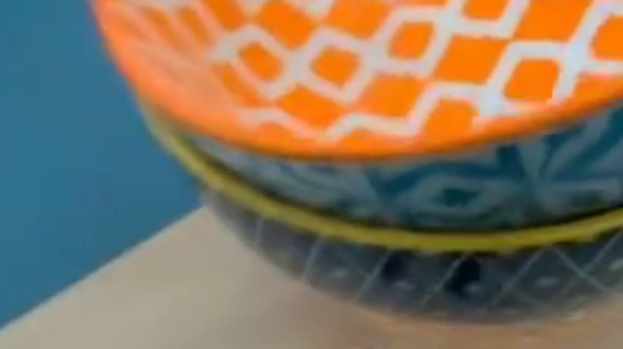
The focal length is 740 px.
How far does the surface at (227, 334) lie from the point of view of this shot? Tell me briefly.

In camera coordinates, the surface at (227, 334) has a depth of 8.4 inches.

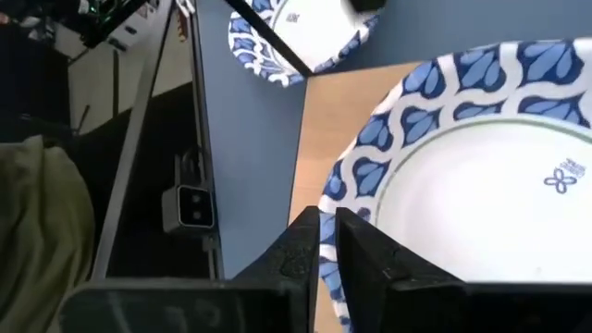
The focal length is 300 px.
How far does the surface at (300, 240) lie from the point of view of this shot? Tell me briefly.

In camera coordinates, the surface at (300, 240) has a depth of 3.0 inches.

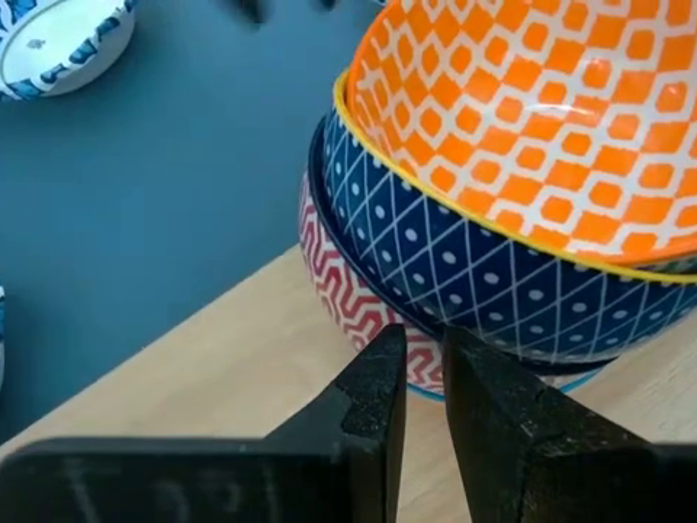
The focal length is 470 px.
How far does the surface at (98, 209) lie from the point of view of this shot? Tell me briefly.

In camera coordinates, the surface at (98, 209) has a depth of 14.1 inches.

